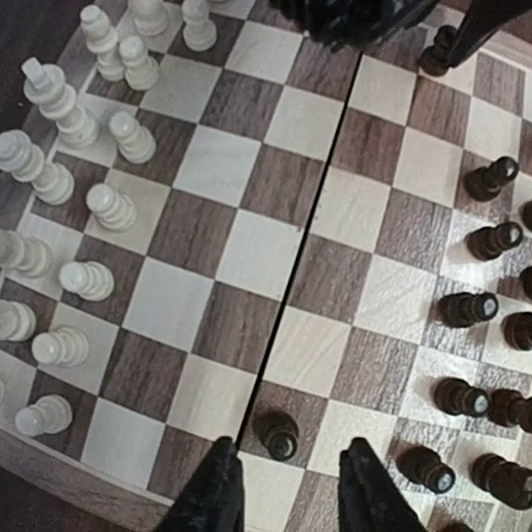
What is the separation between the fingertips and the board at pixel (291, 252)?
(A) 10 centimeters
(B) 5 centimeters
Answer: (A) 10 centimeters
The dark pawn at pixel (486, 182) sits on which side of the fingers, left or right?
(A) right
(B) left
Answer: (A) right
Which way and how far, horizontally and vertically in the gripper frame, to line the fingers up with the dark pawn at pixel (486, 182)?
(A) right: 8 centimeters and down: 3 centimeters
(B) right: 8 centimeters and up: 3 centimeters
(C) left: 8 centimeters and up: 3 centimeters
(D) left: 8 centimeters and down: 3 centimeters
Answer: (B) right: 8 centimeters and up: 3 centimeters
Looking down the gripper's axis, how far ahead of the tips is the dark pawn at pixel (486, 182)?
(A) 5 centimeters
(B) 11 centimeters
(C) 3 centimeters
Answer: (B) 11 centimeters
